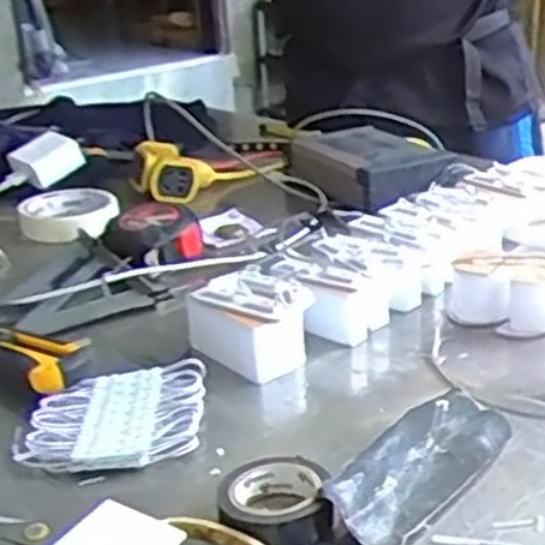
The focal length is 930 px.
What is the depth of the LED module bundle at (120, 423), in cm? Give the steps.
Opposite edges: (12, 444), (204, 407)
Physical span ≈ 12.2 cm
Span in the image = √((204 − 12)² + (444 − 407)²) = 196 px
Distance = focal length × physical span / span in the image = 930 × 12.2 / 196 = 57.9 cm
